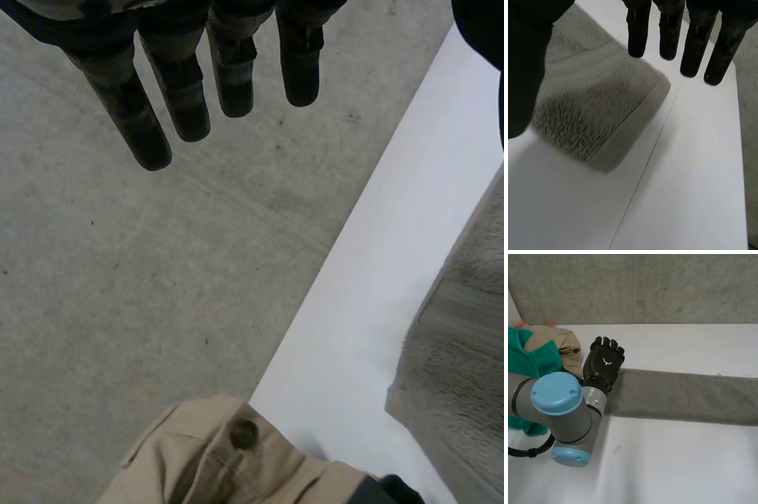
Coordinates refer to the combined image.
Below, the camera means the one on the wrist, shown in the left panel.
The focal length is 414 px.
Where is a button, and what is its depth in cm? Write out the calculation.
Location: (245, 433)
Opposite edges: (243, 419), (243, 449)
Span in the image = 449 - 419 = 30 px
Physical span ≈ 1.9 cm
Depth = focal length · physical span / span in the image = 414 · 1.9 / 30 = 26.2 cm
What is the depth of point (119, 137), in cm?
57.8
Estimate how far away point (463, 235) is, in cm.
32.0
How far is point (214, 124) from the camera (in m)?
0.61
